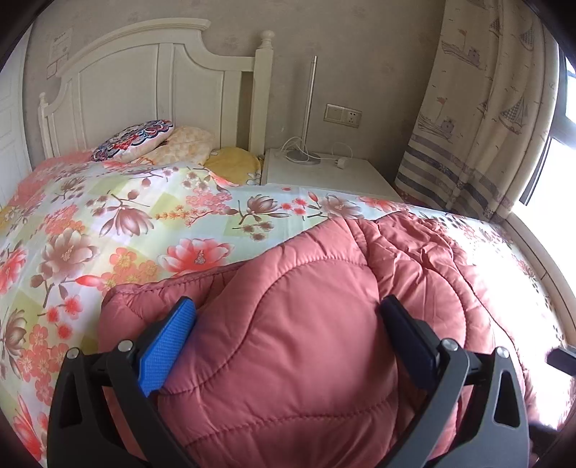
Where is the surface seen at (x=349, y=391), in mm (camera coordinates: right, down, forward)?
(27, 68, 77)

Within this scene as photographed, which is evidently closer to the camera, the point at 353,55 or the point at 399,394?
the point at 399,394

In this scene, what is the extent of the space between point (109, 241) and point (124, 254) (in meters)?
0.026

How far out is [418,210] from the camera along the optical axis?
1.310 ft

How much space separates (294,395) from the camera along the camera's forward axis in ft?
0.242

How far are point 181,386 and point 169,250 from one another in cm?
19.3

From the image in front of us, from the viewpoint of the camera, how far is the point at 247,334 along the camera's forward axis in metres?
0.090

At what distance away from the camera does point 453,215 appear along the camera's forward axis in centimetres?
41.9

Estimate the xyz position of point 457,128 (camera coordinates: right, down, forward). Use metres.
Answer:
(0.671, -0.426, 0.599)

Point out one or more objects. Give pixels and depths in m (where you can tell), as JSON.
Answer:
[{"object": "curtain", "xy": [479, 118]}, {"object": "white nightstand", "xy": [324, 172], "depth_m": 0.839}, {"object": "white headboard", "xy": [144, 82], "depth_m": 0.682}, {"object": "large pink quilted garment", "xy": [317, 323], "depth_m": 0.095}]

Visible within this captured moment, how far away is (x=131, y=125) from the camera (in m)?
0.799

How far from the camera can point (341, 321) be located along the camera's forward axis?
98 millimetres

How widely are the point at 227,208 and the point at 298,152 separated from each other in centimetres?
73.8

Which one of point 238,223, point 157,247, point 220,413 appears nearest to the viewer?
point 220,413

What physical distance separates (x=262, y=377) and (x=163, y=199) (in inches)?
11.11

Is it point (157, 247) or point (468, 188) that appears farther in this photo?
point (468, 188)

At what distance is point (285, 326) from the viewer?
93 mm

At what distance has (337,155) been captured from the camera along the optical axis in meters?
1.033
